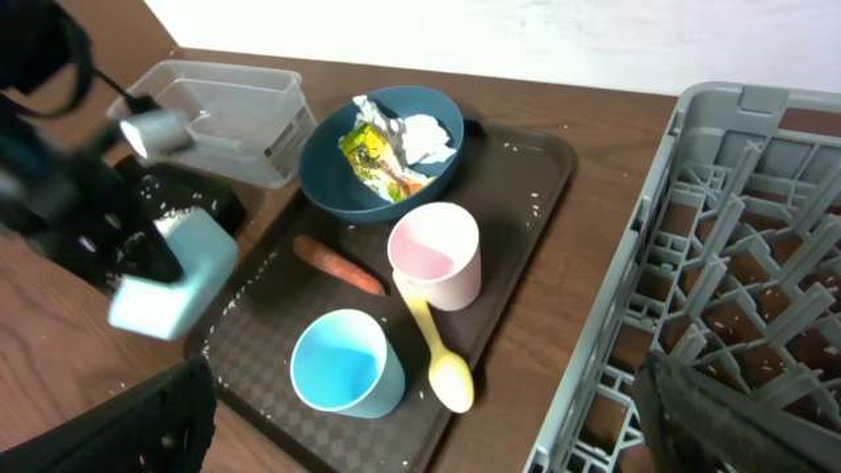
range to the black tray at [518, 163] from gripper tips: 16.6in
range to the light blue cup from gripper tips: 11.2in
range to the dark blue dish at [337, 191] from gripper tips: 17.4in
